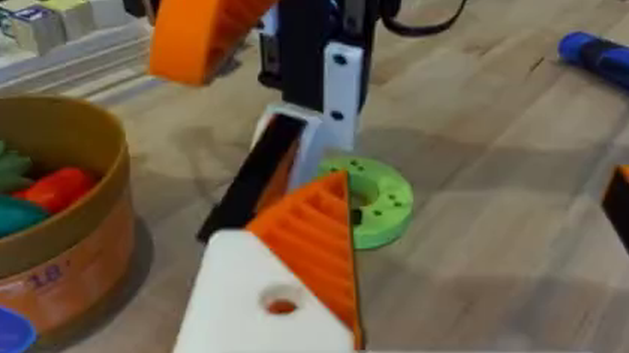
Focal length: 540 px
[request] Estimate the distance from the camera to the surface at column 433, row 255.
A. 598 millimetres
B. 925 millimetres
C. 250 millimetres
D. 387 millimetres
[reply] D. 387 millimetres
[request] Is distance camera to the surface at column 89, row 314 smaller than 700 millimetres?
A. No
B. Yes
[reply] B. Yes
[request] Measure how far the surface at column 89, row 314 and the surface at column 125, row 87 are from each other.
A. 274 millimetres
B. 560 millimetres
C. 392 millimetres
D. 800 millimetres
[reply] A. 274 millimetres
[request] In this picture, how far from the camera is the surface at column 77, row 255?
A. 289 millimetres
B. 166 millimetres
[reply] A. 289 millimetres
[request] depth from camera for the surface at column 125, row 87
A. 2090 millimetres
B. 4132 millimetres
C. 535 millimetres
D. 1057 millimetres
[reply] C. 535 millimetres
